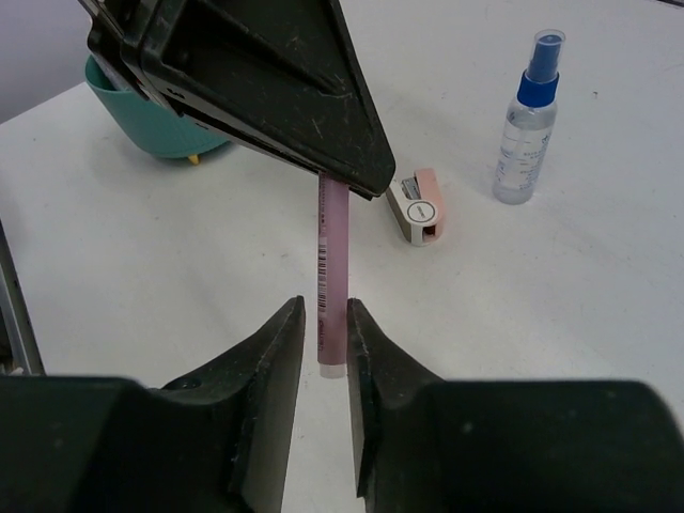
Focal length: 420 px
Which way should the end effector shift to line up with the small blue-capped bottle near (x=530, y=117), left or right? Right.
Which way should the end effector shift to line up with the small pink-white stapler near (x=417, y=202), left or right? Right.
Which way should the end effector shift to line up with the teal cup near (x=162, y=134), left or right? Left.
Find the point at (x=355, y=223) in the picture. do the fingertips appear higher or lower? Lower.
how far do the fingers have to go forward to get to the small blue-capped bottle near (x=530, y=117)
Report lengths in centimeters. ~16.5 centimeters.
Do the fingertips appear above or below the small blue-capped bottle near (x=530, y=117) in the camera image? Below.
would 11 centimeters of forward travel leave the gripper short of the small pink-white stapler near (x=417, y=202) Yes.
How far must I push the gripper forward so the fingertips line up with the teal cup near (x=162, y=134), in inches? ~10.1 inches.
